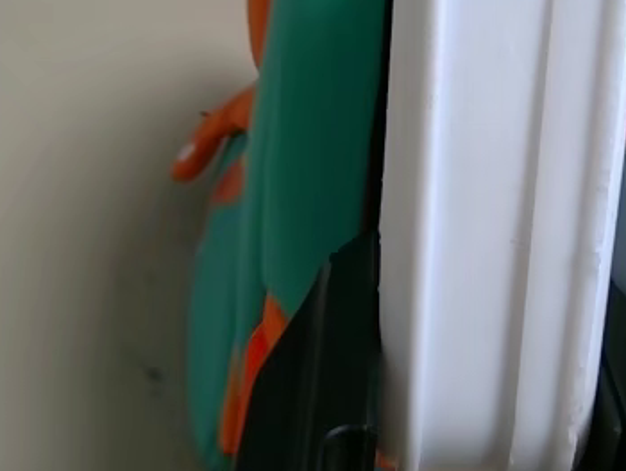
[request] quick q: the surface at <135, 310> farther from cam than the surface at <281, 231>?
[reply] Yes
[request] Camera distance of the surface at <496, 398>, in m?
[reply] 0.087
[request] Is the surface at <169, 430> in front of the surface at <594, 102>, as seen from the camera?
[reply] No
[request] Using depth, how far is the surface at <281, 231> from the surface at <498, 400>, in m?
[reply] 0.072
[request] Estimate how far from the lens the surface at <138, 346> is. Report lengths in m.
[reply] 0.313
